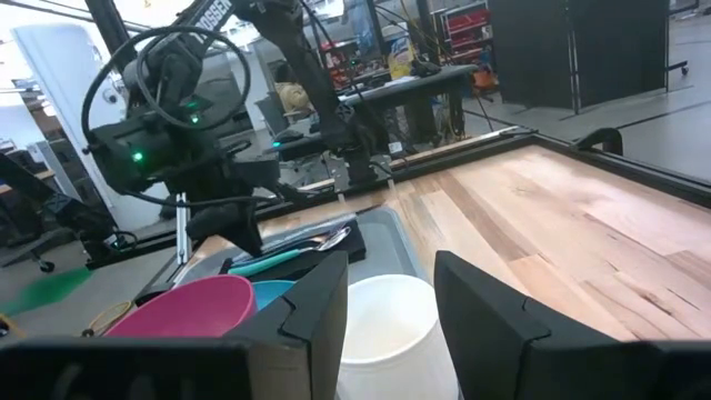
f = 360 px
From the camera, how far is the cup at (396, 360)? Answer in meters. Number only.
0.213
Operator question: how far should I jog the arm left/right and up/down to center on the cup at (396, 360)? Answer in meters.
right 0.013, then down 0.107
